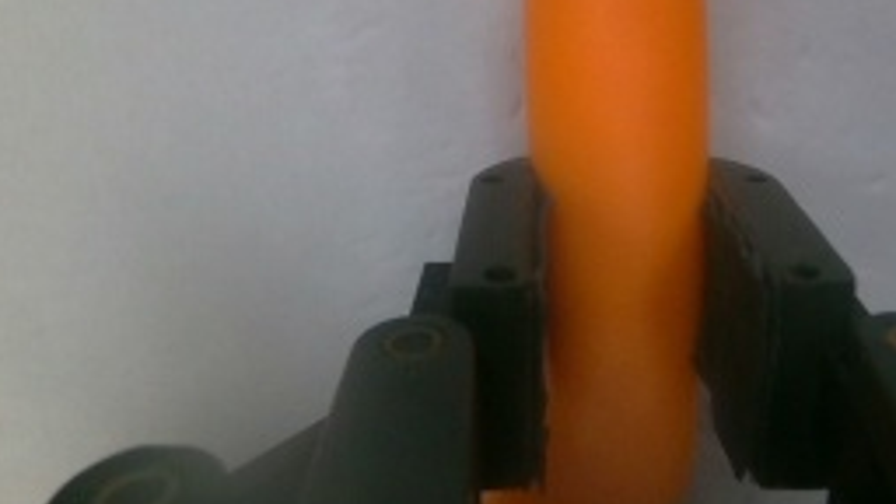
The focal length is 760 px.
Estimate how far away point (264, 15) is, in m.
0.125
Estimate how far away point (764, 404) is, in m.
0.072
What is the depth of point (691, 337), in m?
0.086
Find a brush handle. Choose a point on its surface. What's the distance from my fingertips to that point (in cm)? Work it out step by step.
Where the fingertips would meet: pixel (608, 221), depth ≈ 11.2 cm
Brush handle: pixel (614, 162), depth ≈ 8.6 cm
Ahead = object depth - fingertip depth = 8.6 - 11.2 = -2.6 cm
Right of the fingertips ≈ -0.1 cm
Down from the fingertips ≈ -0.8 cm
Straight-line distance = √(ahead² + right² + down²) = √((-2.6)² + (-0.1)² + (-0.8)²) = 2.7 cm
